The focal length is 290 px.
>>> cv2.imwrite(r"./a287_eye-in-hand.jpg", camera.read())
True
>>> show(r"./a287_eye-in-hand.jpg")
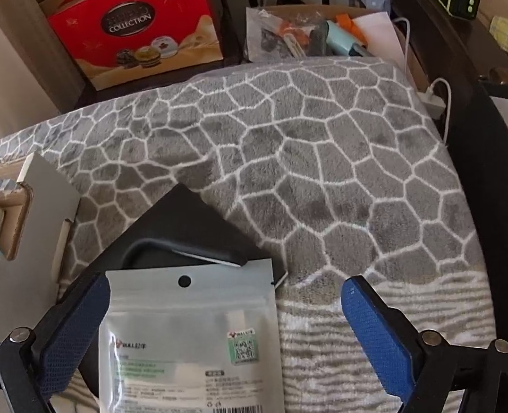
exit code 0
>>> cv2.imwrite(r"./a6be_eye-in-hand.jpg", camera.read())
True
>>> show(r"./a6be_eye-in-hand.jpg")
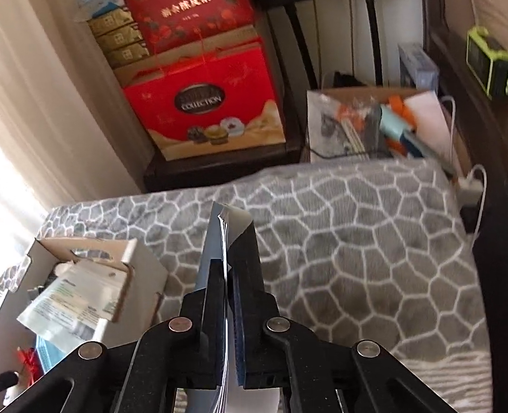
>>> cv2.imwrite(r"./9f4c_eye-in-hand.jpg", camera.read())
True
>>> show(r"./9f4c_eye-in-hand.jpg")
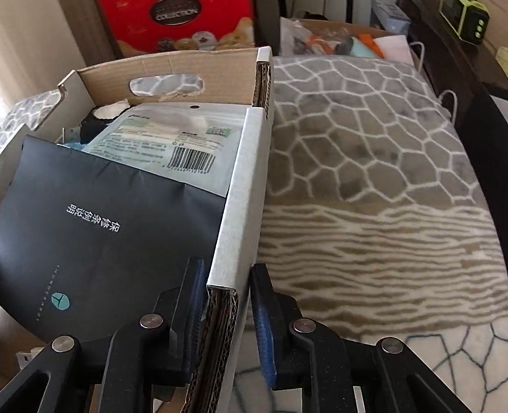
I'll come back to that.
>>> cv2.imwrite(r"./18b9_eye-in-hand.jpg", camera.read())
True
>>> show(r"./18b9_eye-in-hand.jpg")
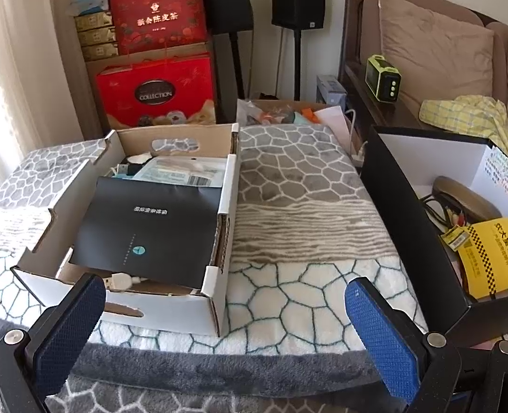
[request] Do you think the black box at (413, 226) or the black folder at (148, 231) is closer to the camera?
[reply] black folder
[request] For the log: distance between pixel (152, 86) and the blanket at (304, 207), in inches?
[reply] 24
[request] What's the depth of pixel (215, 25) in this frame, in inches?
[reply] 30
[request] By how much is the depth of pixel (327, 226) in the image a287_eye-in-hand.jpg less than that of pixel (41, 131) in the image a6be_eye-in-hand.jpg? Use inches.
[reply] 10
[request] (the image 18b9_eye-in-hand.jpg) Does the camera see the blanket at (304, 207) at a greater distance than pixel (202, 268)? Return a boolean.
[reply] true
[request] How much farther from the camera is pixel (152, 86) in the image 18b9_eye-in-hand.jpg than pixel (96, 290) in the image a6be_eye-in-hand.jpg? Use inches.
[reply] 18
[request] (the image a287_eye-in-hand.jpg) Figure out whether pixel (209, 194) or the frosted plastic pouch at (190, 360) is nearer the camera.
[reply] frosted plastic pouch at (190, 360)
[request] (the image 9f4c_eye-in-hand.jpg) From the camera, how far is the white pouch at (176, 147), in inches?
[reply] 6
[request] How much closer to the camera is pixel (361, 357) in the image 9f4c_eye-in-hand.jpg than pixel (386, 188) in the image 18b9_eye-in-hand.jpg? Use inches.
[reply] 12
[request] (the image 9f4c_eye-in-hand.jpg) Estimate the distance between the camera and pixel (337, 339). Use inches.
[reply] 3
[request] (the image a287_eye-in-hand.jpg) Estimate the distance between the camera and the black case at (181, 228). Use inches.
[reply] 7
